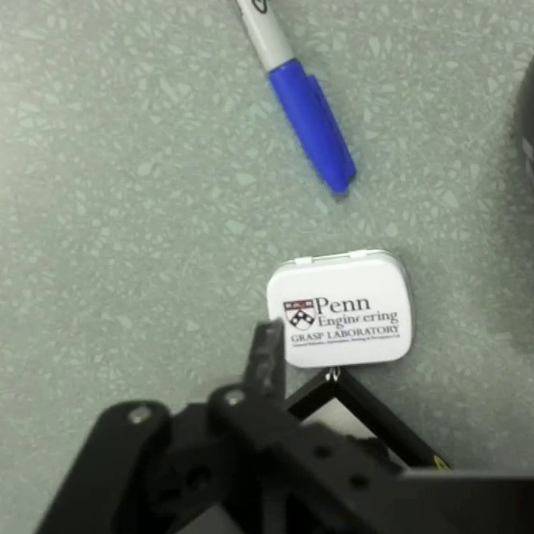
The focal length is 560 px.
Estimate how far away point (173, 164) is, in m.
0.231
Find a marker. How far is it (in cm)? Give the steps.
Location: (300, 93)
Edges: (279, 101), (318, 82)
Size in the image = √((318 - 279)² + (101 - 82)²) = 43 px
Real size ≈ 1.6 cm
Depth = focal length × real size / size in the image = 560 × 1.6 / 43 = 20.8 cm
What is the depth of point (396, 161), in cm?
21.9
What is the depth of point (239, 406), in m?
0.115
